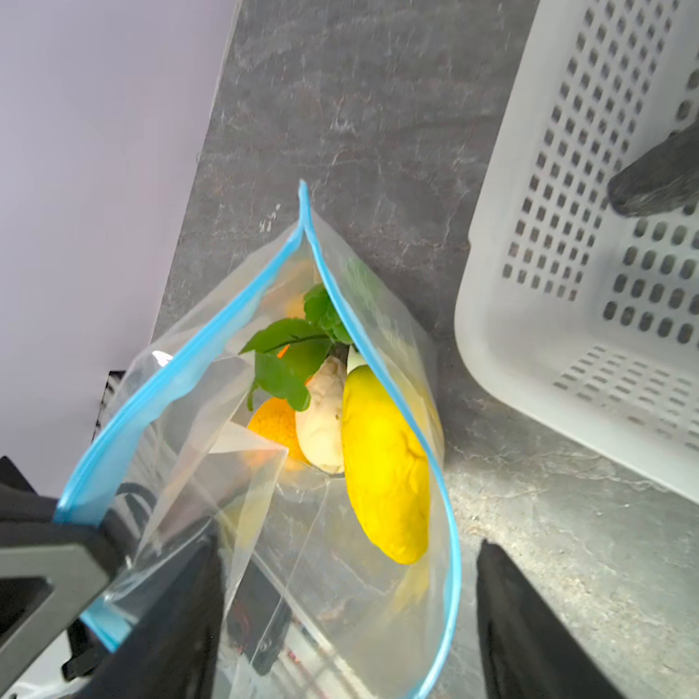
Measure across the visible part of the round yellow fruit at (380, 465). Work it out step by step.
Actual size: about 4.2 cm
Edge pixels: (345, 469), (427, 461)
Size in pixels = sqrt((427 - 345)^2 + (469 - 461)^2) = 82 px
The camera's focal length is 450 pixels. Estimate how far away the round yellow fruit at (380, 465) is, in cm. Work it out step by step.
Distance from the camera = focal length * actual size / size in pixels = 450 * 4.2 / 82 = 23.0 cm
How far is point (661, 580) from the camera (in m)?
0.252
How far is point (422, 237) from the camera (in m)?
0.359
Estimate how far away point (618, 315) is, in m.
0.272
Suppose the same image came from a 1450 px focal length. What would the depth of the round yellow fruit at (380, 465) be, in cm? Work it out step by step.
Distance from the camera = focal length * actual size / size in pixels = 1450 * 4.2 / 82 = 74.3 cm
